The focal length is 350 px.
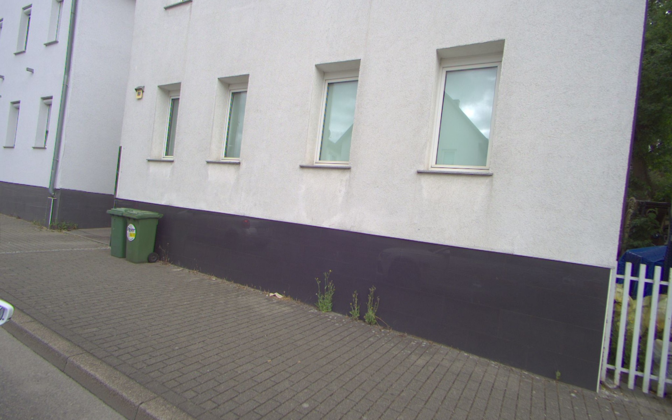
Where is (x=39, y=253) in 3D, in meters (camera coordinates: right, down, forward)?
(-5.46, 0.60, 6.33)

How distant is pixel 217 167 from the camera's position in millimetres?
6135

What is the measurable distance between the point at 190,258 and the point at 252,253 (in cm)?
157

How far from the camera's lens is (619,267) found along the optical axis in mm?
3332

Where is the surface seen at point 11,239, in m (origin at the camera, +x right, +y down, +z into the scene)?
(-6.97, 0.42, 7.37)

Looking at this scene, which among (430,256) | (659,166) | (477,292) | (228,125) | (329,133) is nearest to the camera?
(477,292)

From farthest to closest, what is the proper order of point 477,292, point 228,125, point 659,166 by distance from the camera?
point 659,166 → point 228,125 → point 477,292

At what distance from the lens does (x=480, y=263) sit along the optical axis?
12.8 feet

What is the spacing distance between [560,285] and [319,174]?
10.7ft

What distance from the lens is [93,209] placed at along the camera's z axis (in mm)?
9972

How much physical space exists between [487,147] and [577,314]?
2011 millimetres

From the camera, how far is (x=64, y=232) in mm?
9000

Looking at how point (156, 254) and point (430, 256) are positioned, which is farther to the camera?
point (156, 254)

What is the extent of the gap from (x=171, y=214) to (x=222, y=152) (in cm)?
155

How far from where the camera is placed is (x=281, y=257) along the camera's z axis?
529cm

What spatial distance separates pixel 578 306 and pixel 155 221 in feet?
21.9

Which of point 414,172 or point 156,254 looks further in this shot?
point 156,254

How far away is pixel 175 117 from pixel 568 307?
7.71 meters

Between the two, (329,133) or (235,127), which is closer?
(329,133)

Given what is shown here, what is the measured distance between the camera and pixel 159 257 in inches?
265

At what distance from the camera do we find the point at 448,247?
4089mm

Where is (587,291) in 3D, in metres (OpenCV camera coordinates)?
(2.47, 0.69, 3.43)

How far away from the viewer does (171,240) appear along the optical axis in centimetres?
665
